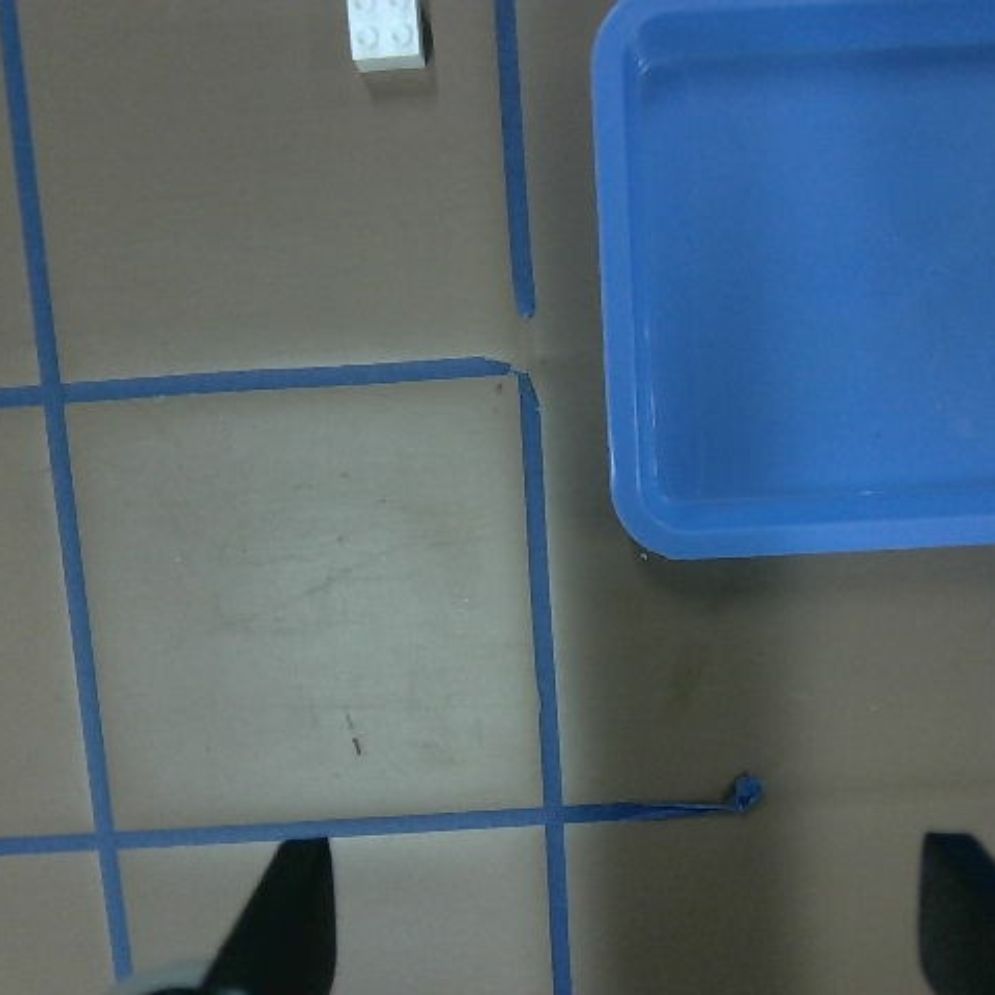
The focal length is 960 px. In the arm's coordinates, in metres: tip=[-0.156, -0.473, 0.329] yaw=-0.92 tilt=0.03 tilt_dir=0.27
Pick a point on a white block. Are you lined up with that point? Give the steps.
White block: pixel (388, 32)
Where the gripper would land: (578, 558)
Gap right in the image ~ -0.086 m
Gap up in the image ~ 0.252 m
Image right, in the arm's axes = (cos(yaw), sin(yaw)) = (cos(-0.92), sin(-0.92)) = (0.606, -0.796)
Image up, in the arm's axes = (-sin(yaw), cos(yaw)) = (0.796, 0.606)
Move = gap right * image right + gap up * image up = -0.086 * (0.606, -0.796) + 0.252 * (0.796, 0.606) = (0.148, 0.221) m
Goal = tip + move = (-0.156, -0.473) + (0.148, 0.221) = (-0.008, -0.252) m
Length of the move = sqrt(0.148**2 + 0.221**2) = 0.266 m
Lined up (within 0.02 m)? 0.266 >= 0.02, so no
